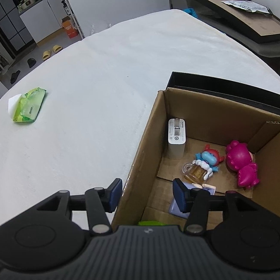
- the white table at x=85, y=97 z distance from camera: 330 mm
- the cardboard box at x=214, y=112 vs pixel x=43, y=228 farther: the cardboard box at x=214, y=112
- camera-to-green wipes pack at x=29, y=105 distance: 329 mm
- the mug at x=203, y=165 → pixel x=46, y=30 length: 2772 mm
